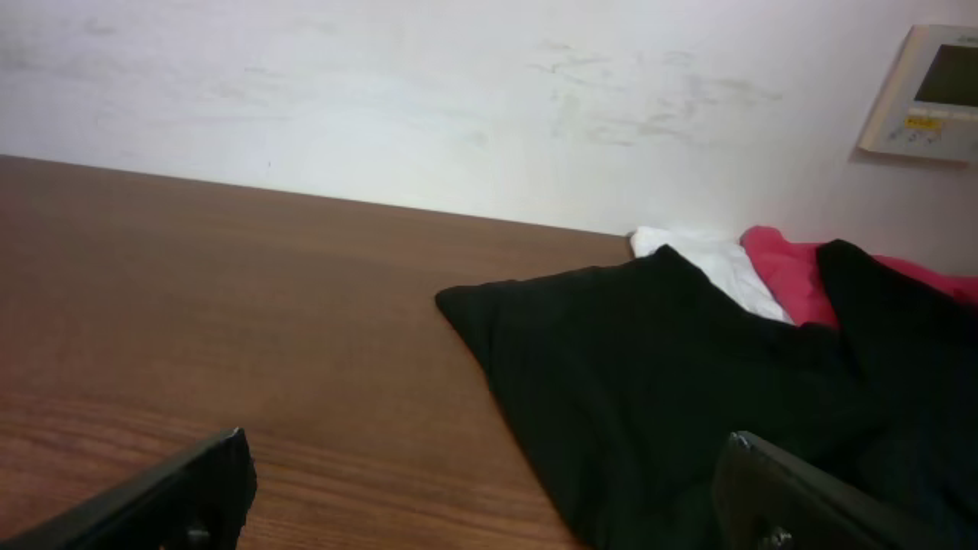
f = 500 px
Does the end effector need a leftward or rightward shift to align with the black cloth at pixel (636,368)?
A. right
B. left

A.

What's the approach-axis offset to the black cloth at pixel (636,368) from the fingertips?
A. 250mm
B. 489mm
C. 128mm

A.

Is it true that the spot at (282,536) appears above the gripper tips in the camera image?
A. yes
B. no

B.

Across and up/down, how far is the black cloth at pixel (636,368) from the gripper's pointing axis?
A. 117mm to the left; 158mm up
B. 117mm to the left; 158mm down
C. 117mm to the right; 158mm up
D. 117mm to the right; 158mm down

D.

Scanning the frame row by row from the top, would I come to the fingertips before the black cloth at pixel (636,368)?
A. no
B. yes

A.

